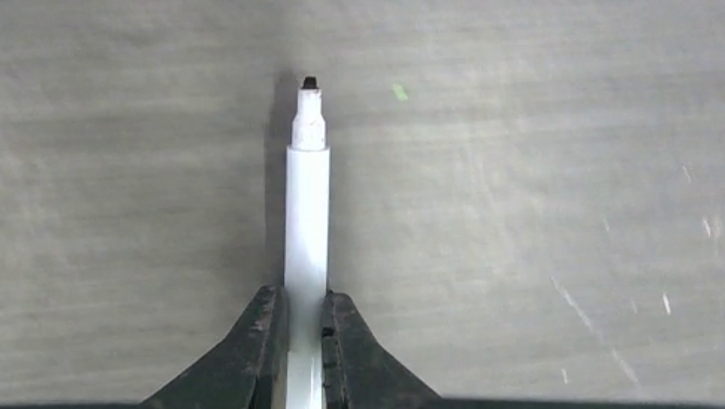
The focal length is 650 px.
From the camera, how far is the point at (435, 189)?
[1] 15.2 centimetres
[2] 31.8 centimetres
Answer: 1
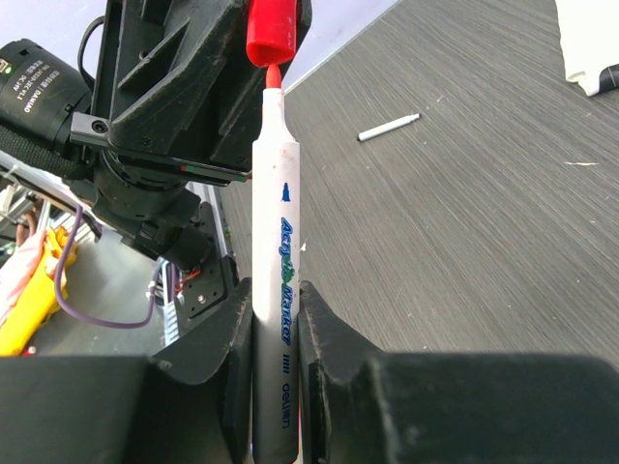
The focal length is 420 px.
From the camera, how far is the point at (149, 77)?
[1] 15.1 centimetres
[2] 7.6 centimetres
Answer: 1
